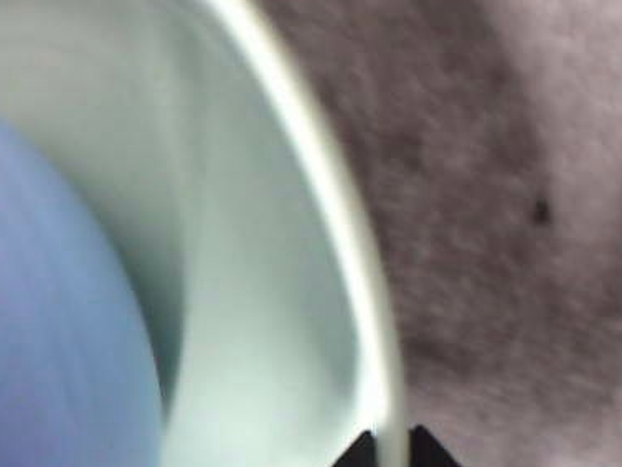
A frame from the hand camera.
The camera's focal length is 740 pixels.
i need the depth for pixel column 218, row 157
A rough figure will do. The depth is 0.15 m.
Could you tell me how far apart pixel column 218, row 157 and pixel column 134, row 464 really are? A rough figure will do. Roughly 0.06 m.
What distance separates pixel column 612, row 28 from the camera? A rough figure will do. Maybe 0.11 m.
